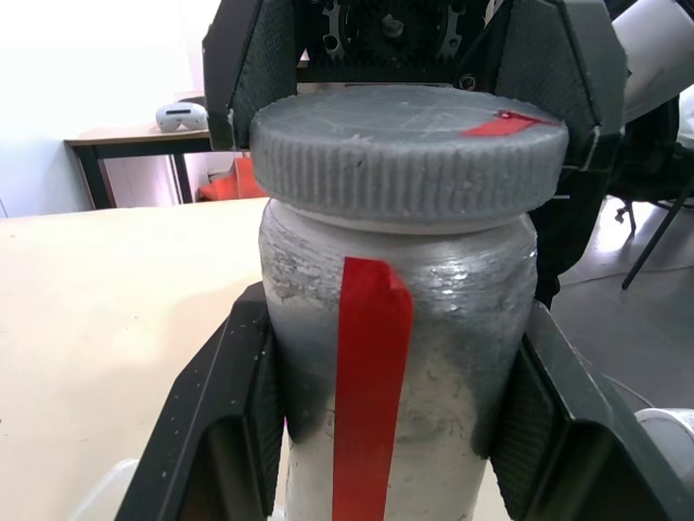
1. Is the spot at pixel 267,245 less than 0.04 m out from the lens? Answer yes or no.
no
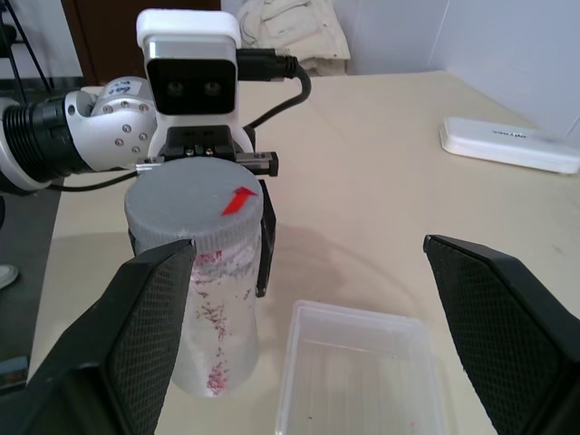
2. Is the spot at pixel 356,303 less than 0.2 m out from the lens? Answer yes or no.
no
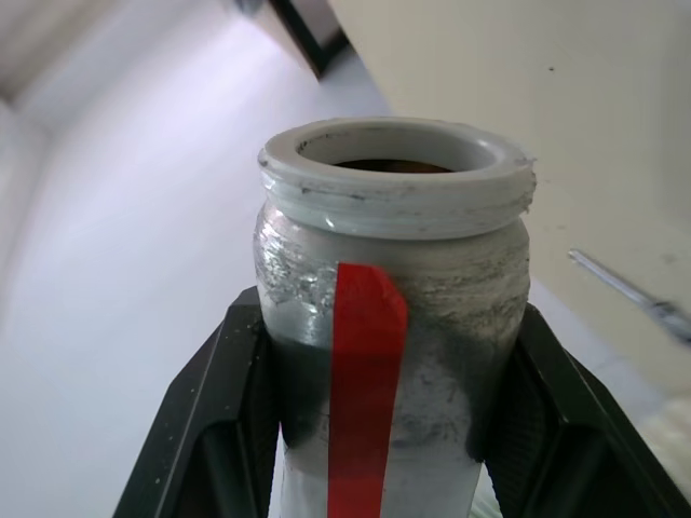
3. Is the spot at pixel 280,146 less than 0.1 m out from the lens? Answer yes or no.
yes
